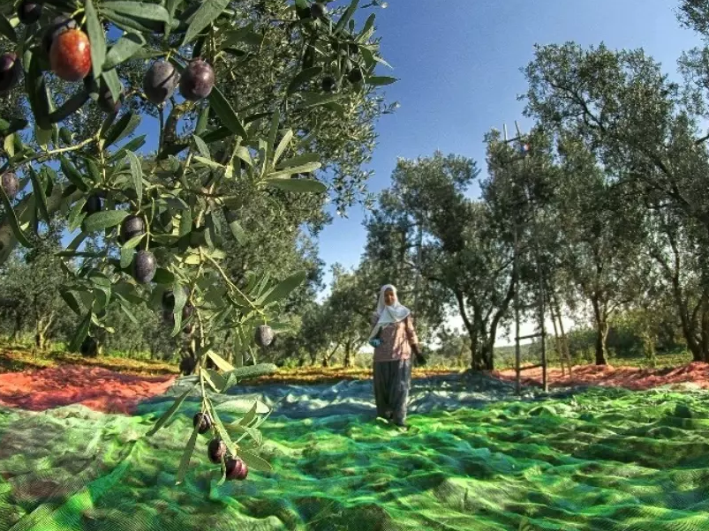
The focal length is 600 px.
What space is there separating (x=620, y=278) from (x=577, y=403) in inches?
581

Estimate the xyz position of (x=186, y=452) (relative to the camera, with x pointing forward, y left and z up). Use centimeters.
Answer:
(202, 57, -63)

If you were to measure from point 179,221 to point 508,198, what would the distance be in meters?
18.0

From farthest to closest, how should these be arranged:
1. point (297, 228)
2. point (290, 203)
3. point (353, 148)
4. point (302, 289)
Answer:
point (302, 289), point (297, 228), point (290, 203), point (353, 148)

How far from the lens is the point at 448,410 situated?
936cm

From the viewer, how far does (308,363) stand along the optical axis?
133 feet

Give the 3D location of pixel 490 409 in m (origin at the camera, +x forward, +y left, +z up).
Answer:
(8.84, -2.00, -2.11)

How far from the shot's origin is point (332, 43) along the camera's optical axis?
8.28 feet

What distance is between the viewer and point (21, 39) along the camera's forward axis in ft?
4.65

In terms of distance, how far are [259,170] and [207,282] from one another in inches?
19.2

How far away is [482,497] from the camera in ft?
12.2

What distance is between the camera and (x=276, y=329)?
2.29 meters

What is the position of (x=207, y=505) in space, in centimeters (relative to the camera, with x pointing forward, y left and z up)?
(343, 84, -137)

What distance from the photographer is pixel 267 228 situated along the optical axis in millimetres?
13459

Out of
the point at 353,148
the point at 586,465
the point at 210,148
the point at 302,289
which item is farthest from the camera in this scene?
the point at 302,289

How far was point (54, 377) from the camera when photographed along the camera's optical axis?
10.8 metres

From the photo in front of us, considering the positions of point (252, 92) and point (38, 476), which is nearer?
point (38, 476)

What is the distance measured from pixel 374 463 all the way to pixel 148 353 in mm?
43363

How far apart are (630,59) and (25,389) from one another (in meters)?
15.0

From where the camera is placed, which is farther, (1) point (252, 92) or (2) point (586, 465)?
(1) point (252, 92)

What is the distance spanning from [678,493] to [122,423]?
179 inches

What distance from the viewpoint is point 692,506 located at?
3384 millimetres
